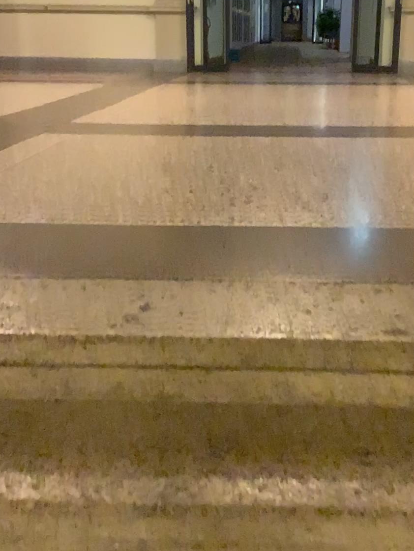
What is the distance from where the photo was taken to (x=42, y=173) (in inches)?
125

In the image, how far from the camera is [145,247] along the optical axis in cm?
218

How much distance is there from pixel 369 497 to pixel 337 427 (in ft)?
0.82

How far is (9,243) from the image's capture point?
2188mm

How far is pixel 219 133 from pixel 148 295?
7.71ft

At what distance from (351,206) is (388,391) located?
1.11 metres

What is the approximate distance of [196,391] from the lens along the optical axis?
5.31 feet

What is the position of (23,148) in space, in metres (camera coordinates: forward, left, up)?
(3.81, 0.88, 0.62)

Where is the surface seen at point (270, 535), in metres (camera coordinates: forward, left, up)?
(1.35, -0.11, -0.44)

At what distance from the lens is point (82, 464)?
144 cm

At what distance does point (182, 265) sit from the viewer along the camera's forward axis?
2026 millimetres

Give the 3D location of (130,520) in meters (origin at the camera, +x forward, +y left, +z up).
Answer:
(1.33, 0.12, -0.40)

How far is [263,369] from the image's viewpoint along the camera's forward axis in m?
1.58

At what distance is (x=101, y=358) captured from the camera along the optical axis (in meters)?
1.60

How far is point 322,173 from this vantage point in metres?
3.08
